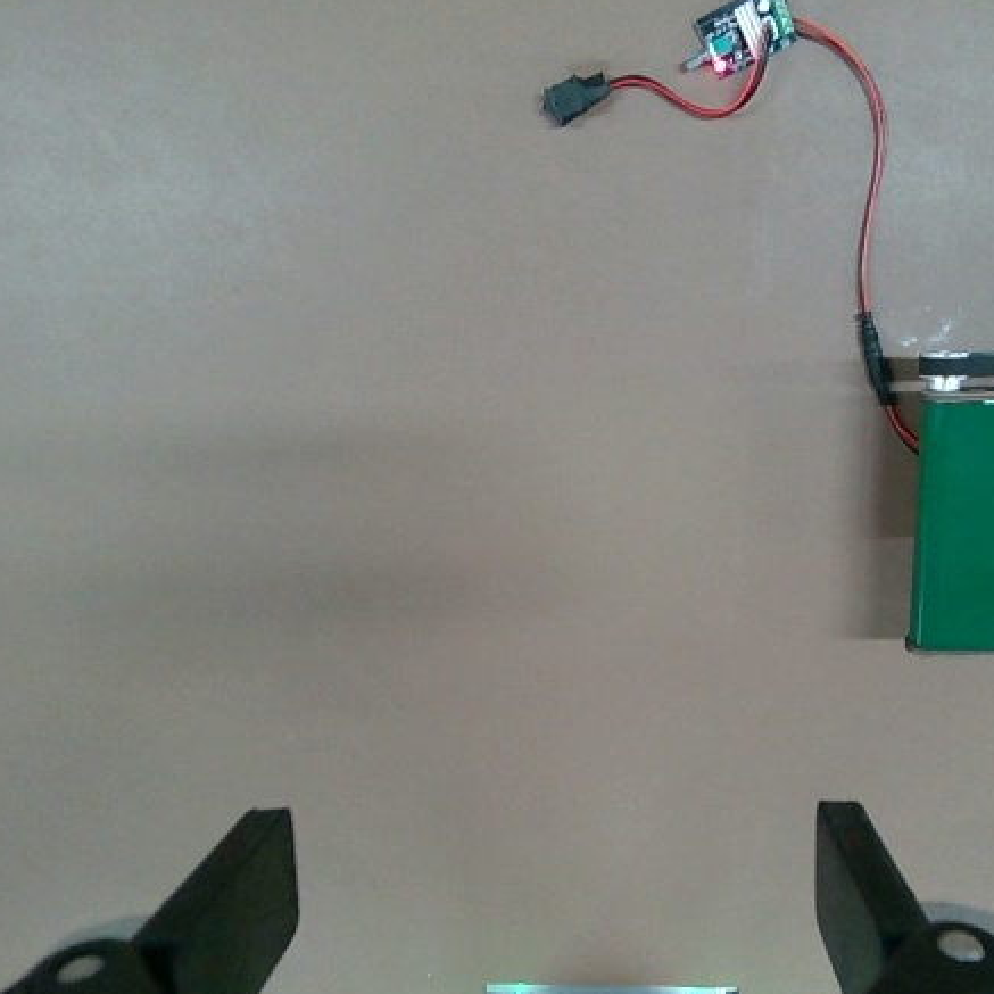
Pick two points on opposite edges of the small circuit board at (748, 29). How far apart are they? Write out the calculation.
Physical size ≈ 5.9 cm
Edge pixels: (693, 57), (789, 9)
Apparent size = √((789 − 693)² + (57 − 9)²) = 107 px
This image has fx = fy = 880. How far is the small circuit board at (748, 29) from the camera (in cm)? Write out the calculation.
Distance = focal length × physical size ÷ apparent size = 880 × 5.9 ÷ 107 = 48.5 cm
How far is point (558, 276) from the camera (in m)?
0.547
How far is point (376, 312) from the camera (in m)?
0.555
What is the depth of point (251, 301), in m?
0.555
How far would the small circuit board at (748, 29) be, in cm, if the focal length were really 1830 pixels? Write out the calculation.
Distance = focal length × physical size ÷ apparent size = 1830 × 5.9 ÷ 107 = 100.9 cm
